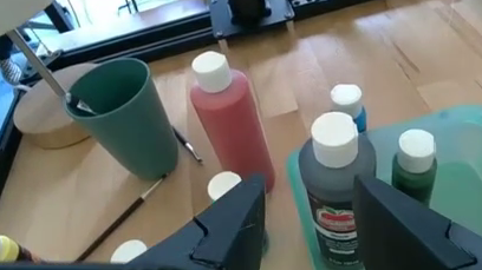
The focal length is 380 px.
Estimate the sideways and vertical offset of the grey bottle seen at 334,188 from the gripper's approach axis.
Right 2.7cm, down 6.1cm.

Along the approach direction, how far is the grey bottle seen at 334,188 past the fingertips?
10.9cm.

